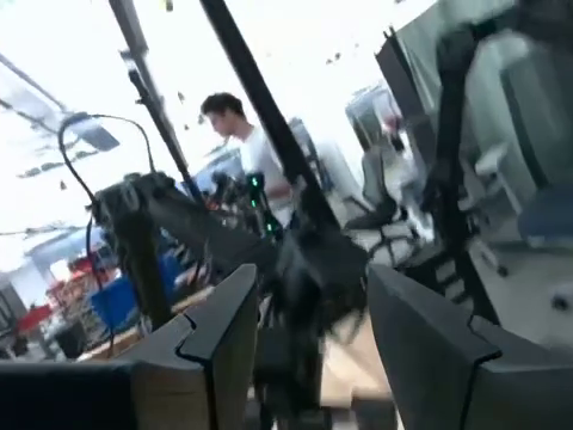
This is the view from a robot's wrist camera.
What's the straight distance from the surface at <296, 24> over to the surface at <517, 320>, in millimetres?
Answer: 2589 mm
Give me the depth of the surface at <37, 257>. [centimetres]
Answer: 449.3 cm
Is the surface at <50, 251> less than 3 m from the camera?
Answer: no
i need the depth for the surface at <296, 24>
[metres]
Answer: 3.082 m
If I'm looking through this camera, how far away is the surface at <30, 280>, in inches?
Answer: 175.9 in
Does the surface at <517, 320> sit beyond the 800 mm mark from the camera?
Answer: yes
